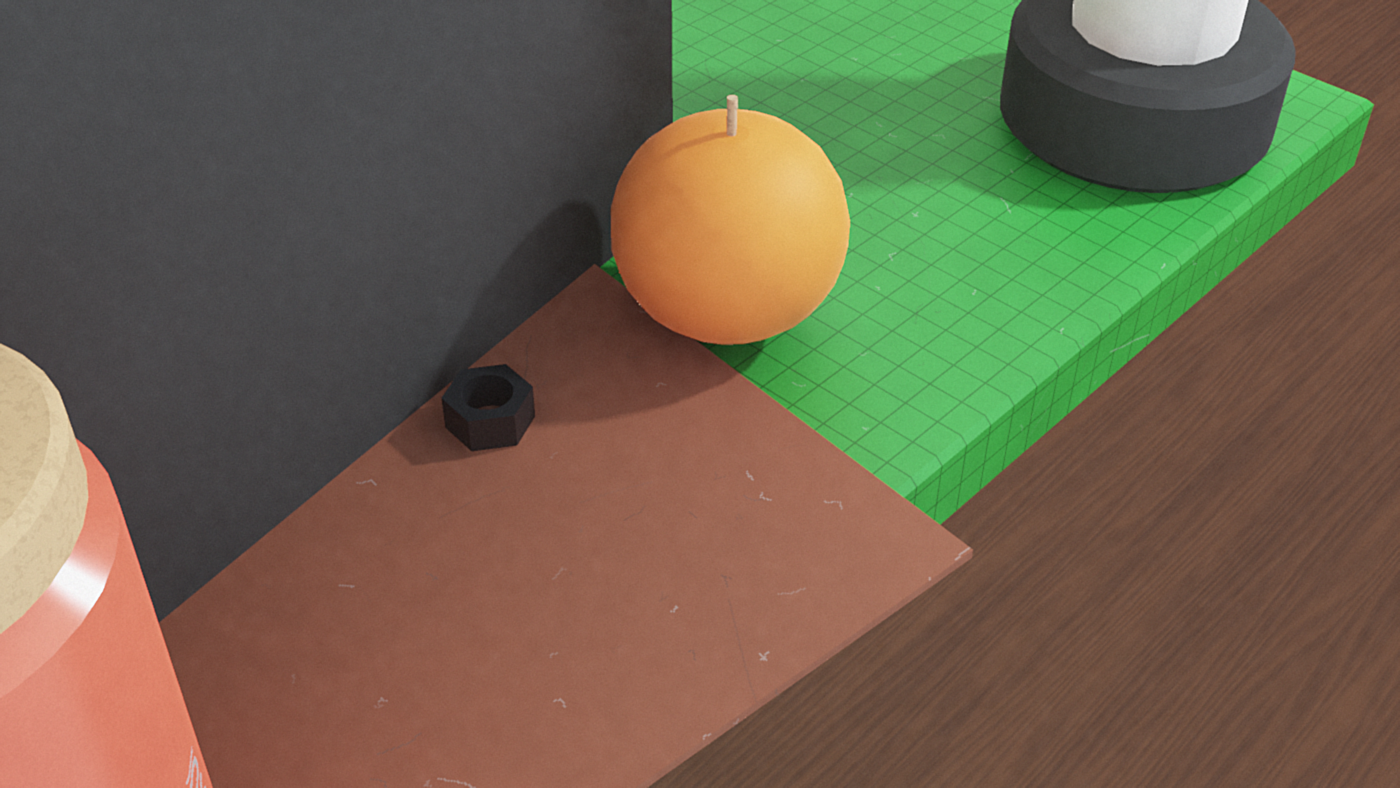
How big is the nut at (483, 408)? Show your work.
True size ≈ 2.2 cm
Edge pixels: (443, 413), (533, 402)
Size in pixels = sqrt((533 - 443)^2 + (413 - 402)^2) = 91 px
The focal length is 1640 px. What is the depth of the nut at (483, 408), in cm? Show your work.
Distance from the camera = focal length * true size / size in pixels = 1640 * 2.2 / 91 = 39.6 cm
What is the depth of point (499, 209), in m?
0.403
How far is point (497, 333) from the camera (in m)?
0.424
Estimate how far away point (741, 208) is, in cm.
38.8
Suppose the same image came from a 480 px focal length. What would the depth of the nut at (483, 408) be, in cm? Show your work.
Distance from the camera = focal length * true size / size in pixels = 480 * 2.2 / 91 = 11.6 cm
